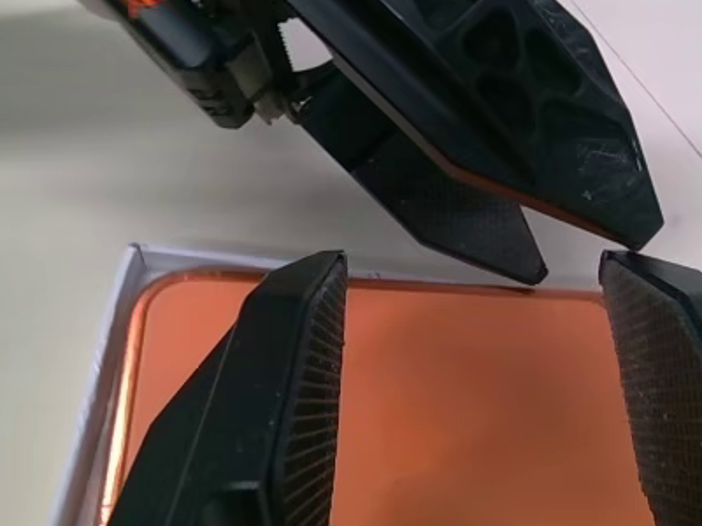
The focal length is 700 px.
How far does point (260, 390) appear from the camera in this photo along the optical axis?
6.7cm

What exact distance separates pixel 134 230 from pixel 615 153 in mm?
136

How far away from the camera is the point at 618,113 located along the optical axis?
0.093 metres

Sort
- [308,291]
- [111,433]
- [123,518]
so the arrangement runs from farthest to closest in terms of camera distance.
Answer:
[111,433]
[308,291]
[123,518]

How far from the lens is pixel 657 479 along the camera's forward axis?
7.8 centimetres

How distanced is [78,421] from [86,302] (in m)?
0.034

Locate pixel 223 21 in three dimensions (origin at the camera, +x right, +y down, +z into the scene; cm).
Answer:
(-2.1, -4.0, 11.5)

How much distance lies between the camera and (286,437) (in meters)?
0.064

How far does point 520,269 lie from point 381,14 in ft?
0.226

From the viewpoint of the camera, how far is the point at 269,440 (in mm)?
63

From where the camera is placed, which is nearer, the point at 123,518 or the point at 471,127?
the point at 123,518

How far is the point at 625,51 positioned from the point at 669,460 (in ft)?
0.948

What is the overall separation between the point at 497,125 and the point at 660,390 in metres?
0.039

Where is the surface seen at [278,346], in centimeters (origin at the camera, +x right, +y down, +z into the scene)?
(-0.7, 0.8, 7.2)

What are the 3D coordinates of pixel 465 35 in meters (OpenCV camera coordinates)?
(0.015, -0.030, 0.090)

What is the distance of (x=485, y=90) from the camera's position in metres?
0.092

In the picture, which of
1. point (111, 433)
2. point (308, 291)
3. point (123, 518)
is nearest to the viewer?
point (123, 518)

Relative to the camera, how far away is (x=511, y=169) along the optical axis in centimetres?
9.4

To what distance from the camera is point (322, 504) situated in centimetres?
7.8

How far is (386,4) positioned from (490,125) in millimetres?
21

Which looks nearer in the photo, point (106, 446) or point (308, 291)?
point (308, 291)

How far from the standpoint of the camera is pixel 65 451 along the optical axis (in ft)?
0.495

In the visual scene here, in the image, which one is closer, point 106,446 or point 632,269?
point 632,269
